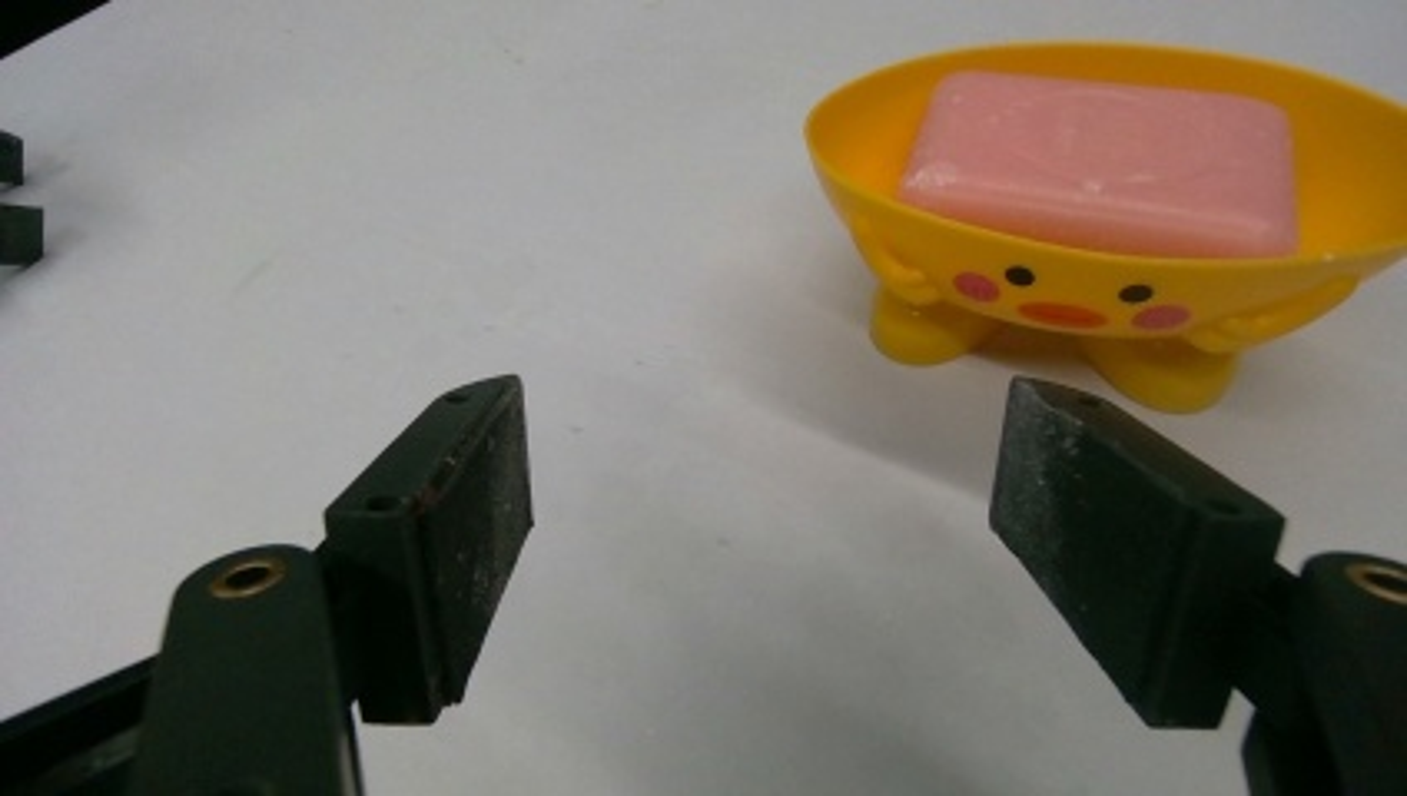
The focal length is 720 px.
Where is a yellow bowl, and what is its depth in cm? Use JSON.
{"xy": [1199, 303], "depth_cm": 14.0}
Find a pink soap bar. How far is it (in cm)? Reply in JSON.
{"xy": [1110, 167], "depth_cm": 15.2}
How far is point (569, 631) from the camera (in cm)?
16.8
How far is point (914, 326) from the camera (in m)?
0.192
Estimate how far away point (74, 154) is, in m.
0.345
